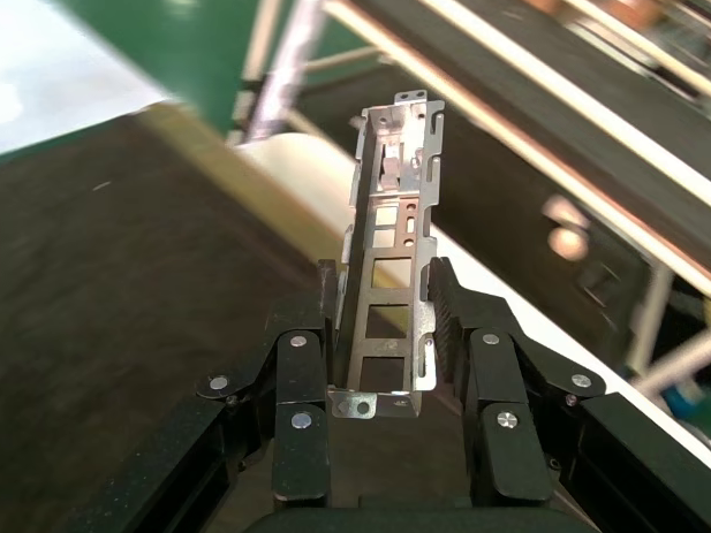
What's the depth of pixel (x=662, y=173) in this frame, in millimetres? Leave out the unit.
854
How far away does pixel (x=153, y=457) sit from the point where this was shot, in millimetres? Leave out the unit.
87
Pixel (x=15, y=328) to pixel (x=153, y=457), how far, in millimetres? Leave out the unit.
229
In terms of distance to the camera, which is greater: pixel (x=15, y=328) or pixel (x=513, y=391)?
pixel (x=15, y=328)
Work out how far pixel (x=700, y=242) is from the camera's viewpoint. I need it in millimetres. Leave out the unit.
834
